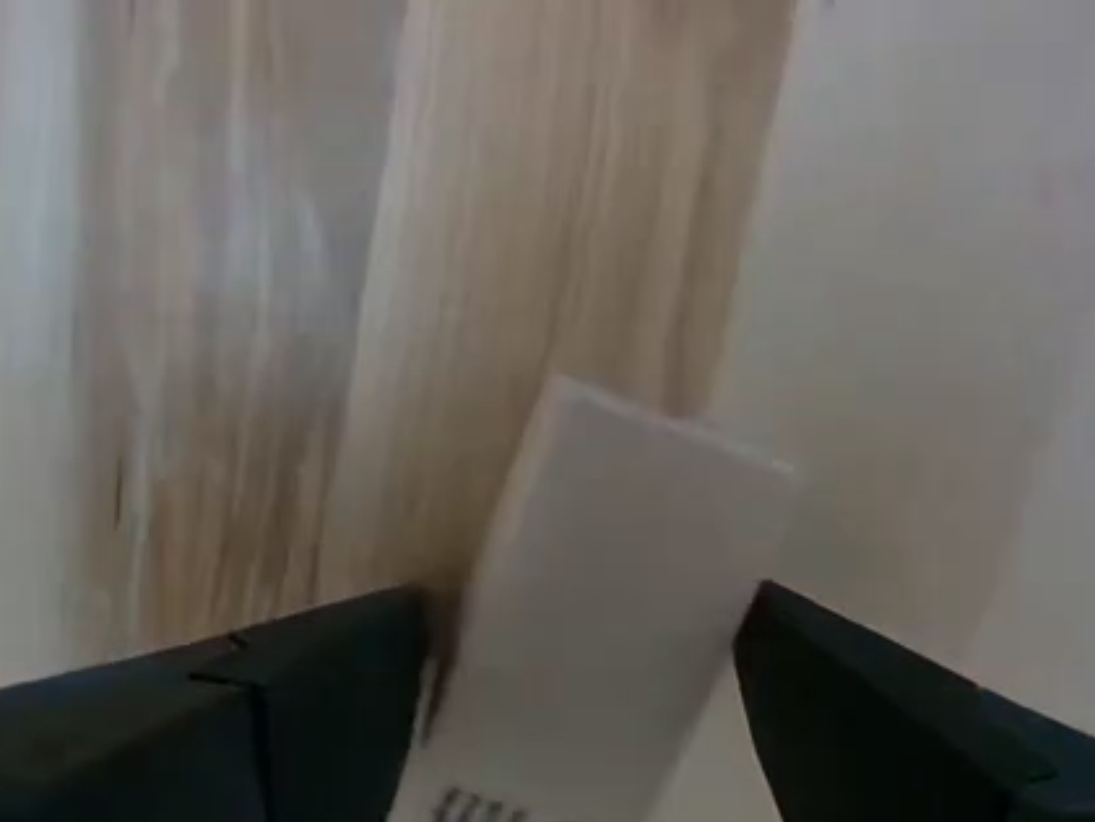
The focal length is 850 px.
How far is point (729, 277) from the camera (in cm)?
9.7
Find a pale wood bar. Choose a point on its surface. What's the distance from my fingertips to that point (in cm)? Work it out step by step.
Where the fingertips would meet: at (568, 623), depth ~ 11.0 cm
Pale wood bar: at (599, 649), depth ~ 9.5 cm
Forward = object depth - fingertip depth = 9.5 - 11.0 = -1.5 cm
Right of the fingertips ~ 0.2 cm
Down from the fingertips ~ 0.0 cm
Total distance = sqrt(forward**2 + right**2 + down**2) = sqrt((-1.5)**2 + 0.2**2 + 0.0**2) = 1.5 cm
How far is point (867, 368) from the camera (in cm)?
10.0
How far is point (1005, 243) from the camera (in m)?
0.10
